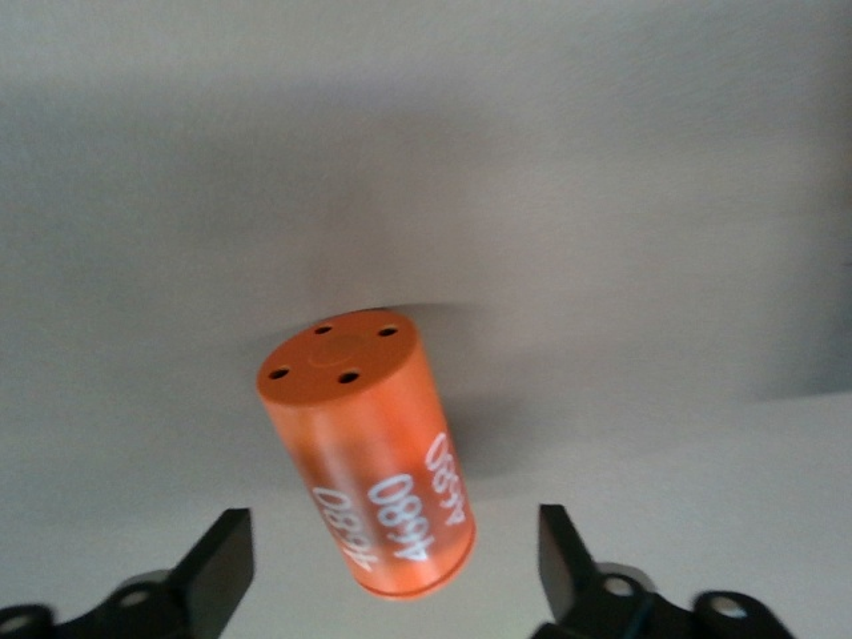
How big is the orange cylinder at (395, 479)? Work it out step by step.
Actual size ≈ 8.8 cm
Edge pixels: (318, 323), (447, 582)
Size in pixels = sqrt((447 - 318)^2 + (582 - 323)^2) = 289 px
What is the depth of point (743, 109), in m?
0.132
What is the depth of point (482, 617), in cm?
23.9
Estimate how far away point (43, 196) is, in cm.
13.4
